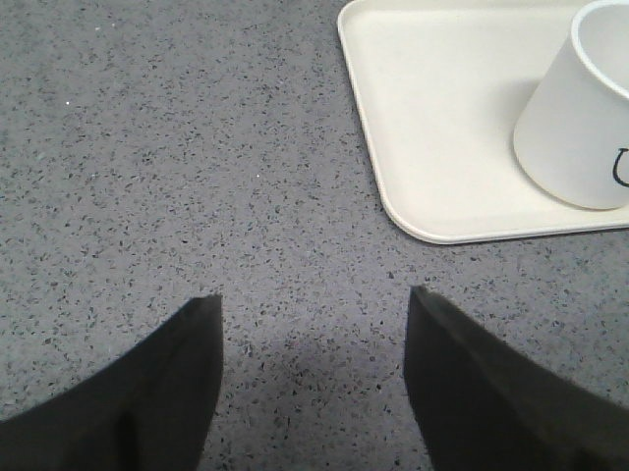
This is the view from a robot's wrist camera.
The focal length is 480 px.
Of pixel x=390, y=338 and pixel x=190, y=455, the one in front from the camera's view is pixel x=190, y=455.
The photo places pixel x=429, y=160 at a depth of 312 millimetres.
Looking at pixel x=466, y=404 and pixel x=194, y=142, what sits nearer the lens is pixel x=466, y=404.
Checking pixel x=102, y=129 against pixel x=234, y=311, the farther from the camera turns out to be pixel x=102, y=129.
The Euclidean distance from pixel x=466, y=404 to pixel x=429, y=160 measures 241 millimetres.
In the real scene, pixel x=234, y=311 and pixel x=102, y=129 are separated by 150 millimetres, point to point.
